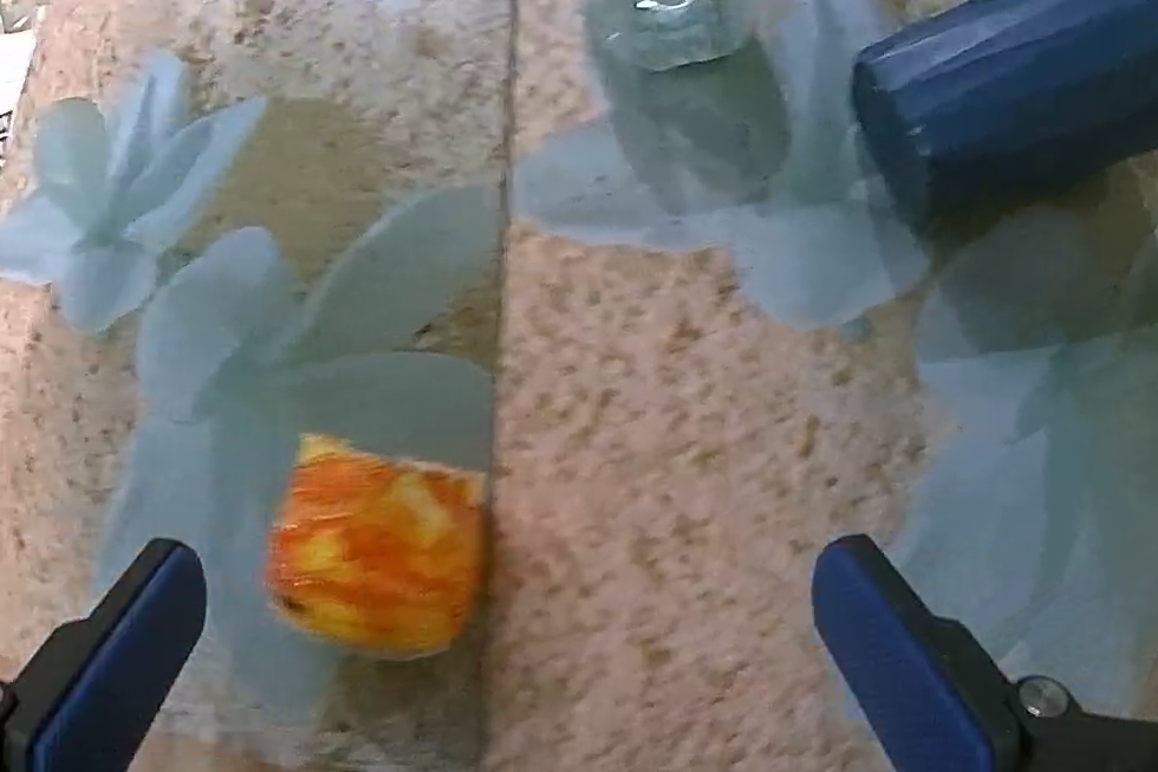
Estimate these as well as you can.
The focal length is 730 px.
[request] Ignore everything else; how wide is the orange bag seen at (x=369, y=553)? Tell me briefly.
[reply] Roughly 65 mm.
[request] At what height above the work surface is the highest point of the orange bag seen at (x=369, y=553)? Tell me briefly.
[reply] Its top is 67 mm up.
